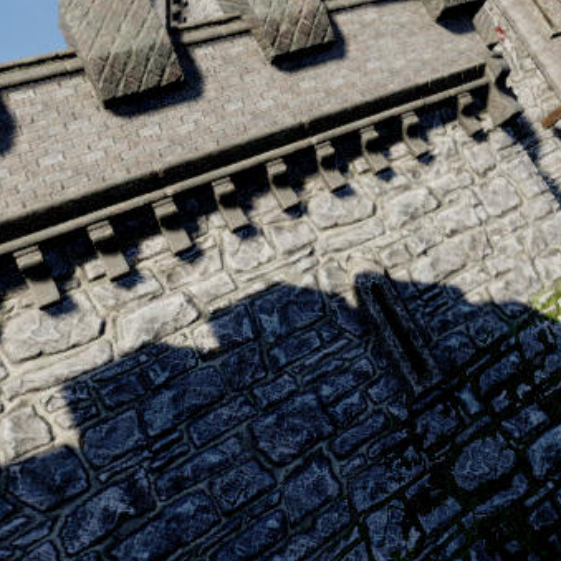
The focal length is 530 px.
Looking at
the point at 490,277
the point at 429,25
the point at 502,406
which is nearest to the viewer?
the point at 502,406

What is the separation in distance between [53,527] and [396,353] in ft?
17.7

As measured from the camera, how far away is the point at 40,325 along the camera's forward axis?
26.8 feet

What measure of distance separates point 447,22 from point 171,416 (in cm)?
956

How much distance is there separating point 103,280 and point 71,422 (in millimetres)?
2039

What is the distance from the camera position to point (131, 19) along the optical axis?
28.2ft

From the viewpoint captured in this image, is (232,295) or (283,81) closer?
(232,295)

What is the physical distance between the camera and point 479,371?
927 cm

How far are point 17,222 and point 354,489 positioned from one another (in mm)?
6330

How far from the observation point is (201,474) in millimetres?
8067

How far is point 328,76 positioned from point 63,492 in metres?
7.85

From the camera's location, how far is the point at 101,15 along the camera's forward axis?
27.9 feet

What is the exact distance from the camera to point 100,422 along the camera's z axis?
8002mm

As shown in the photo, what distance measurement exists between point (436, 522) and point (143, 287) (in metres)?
5.86

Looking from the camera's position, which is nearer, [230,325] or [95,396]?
[95,396]

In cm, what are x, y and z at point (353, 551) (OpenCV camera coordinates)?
(112, 395, 817)

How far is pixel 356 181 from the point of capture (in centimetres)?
979

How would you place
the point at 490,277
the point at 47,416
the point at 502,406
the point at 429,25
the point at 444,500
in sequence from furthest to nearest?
the point at 429,25
the point at 490,277
the point at 502,406
the point at 444,500
the point at 47,416

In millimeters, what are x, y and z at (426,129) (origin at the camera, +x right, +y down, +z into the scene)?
(3027, -3133, 10425)

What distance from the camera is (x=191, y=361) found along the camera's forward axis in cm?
842

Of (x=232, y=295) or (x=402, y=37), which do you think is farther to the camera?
(x=402, y=37)

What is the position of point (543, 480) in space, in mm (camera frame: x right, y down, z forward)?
(4536, 3401, 8982)

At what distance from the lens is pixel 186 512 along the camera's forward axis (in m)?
7.91
